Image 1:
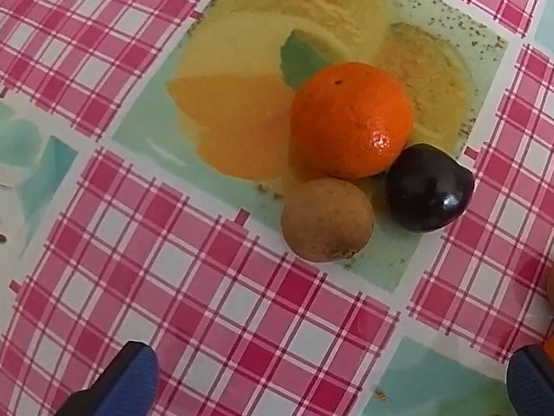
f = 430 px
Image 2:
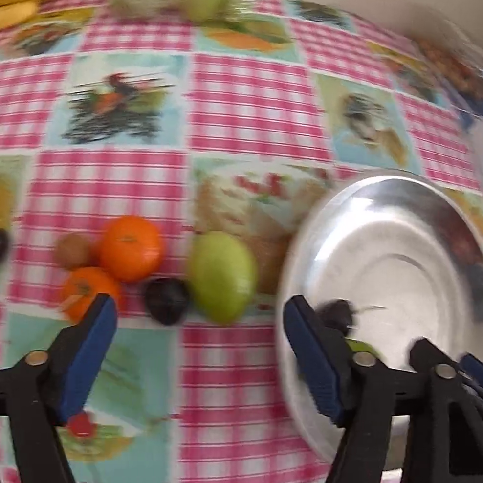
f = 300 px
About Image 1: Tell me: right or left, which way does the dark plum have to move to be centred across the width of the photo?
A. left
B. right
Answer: A
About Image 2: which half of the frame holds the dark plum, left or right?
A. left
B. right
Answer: A
